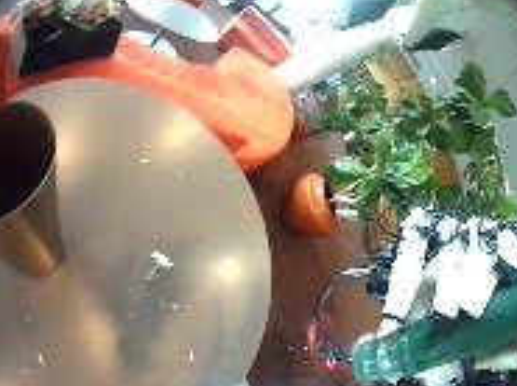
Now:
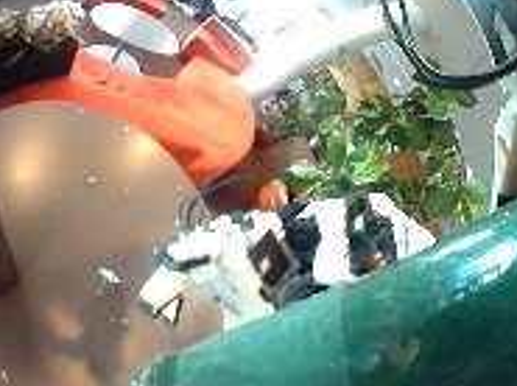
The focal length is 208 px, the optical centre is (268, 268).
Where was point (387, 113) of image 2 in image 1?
[428, 113]
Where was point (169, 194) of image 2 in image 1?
[224, 180]
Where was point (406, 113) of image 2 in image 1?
[448, 115]
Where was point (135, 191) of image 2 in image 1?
[189, 175]
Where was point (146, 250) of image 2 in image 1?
[201, 235]
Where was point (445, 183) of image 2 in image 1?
[482, 191]
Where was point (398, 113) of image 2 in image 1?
[439, 115]
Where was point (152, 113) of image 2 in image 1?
[194, 99]
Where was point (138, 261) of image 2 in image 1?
[192, 245]
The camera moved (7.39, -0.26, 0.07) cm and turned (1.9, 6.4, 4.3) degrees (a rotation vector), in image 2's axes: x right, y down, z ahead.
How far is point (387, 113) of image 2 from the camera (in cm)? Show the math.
Same point in image 1: (428, 113)
Lens distortion: too large to triangulate
Depth by eye ≈ 129.7 cm
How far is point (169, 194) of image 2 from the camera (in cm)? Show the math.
Same point in image 1: (224, 180)
Lens distortion: too large to triangulate
Depth by eye ≈ 55.8 cm
